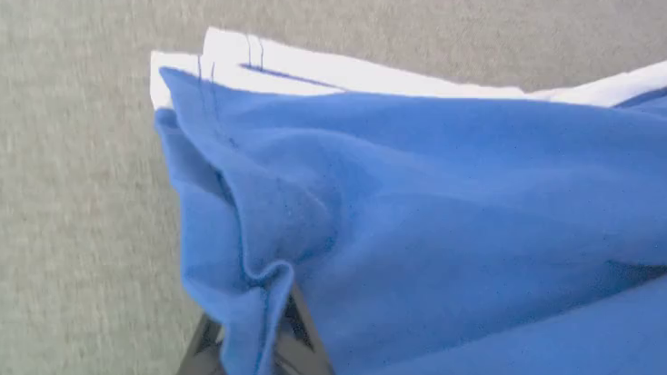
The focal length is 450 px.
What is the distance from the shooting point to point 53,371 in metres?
0.116

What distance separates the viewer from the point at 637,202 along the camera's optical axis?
160 mm

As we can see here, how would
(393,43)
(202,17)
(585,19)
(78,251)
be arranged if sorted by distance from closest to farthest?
(78,251)
(202,17)
(393,43)
(585,19)

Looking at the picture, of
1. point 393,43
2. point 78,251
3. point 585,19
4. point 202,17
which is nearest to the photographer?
point 78,251

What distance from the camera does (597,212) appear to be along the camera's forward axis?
0.155 metres

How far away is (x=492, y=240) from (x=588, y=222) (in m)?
0.033

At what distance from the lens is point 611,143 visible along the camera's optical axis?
0.167m

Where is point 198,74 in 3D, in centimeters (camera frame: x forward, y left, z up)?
(16.2, 4.9, 4.1)

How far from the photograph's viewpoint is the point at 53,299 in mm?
121

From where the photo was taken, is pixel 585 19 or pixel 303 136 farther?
pixel 585 19

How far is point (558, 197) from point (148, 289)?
132 millimetres

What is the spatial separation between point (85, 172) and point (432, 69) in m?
0.154

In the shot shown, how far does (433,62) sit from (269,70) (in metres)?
0.082

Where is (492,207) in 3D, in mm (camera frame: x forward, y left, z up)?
(144, -48, -6)

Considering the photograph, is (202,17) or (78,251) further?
(202,17)

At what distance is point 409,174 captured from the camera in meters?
0.147

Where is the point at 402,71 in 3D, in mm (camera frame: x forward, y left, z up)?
(208, -29, 51)

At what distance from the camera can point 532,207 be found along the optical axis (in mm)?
148

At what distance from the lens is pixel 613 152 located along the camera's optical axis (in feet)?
0.546

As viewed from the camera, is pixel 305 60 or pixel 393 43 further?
pixel 393 43

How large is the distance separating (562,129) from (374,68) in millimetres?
76

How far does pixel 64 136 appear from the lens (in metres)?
0.140

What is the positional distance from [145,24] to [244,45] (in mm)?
39
